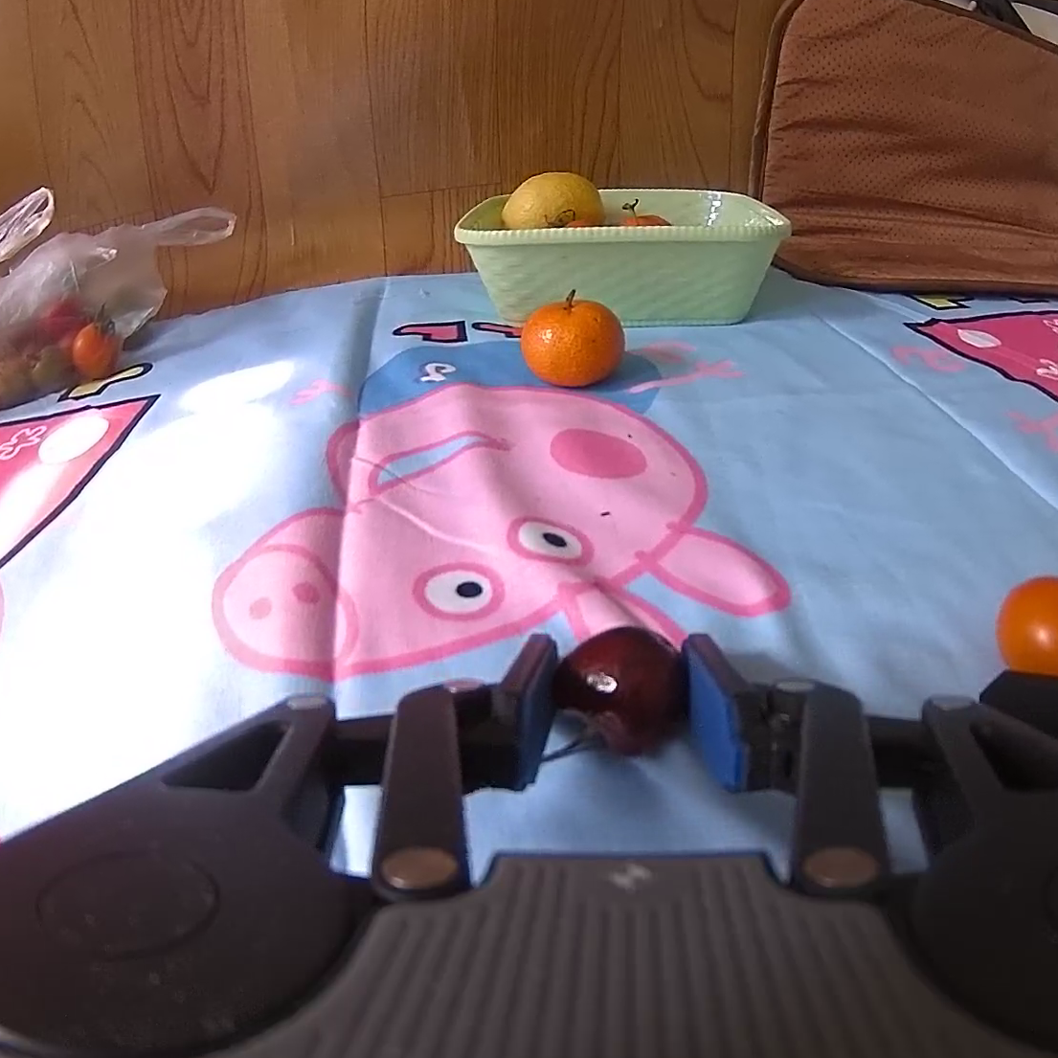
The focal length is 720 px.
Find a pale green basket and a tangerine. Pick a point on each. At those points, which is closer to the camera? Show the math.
Pale green basket: pixel (699, 269), depth: about 33.8 cm
Tangerine: pixel (572, 342), depth: about 27.8 cm
Depths: 27.8 < 33.8
Answer: tangerine
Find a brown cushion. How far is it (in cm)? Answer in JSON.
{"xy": [923, 135], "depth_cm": 51.2}
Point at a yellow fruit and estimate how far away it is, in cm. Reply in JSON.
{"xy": [551, 199], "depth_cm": 40.5}
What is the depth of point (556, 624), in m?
0.179
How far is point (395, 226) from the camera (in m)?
0.478
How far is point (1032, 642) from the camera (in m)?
0.153
